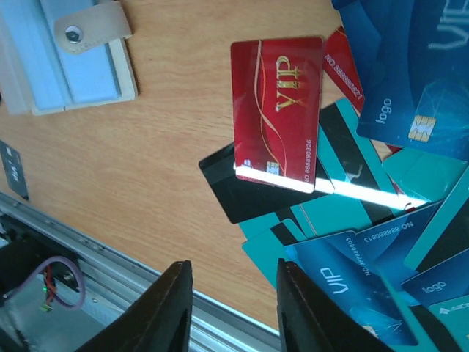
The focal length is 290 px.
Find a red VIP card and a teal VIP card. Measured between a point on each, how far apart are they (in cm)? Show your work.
Red VIP card: pixel (275, 72), depth ≈ 15.9 cm
Teal VIP card: pixel (451, 312), depth ≈ 15.5 cm
Gap across the image ≈ 16.2 cm
Depth gap = 15.9 - 15.5 = 0.4 cm
Total distance = √(gap across the image² + depth gap²) = √(16.2² + 0.4²) = 16.2 cm
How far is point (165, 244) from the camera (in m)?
0.277
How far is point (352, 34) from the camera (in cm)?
13.2
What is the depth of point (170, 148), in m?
0.224
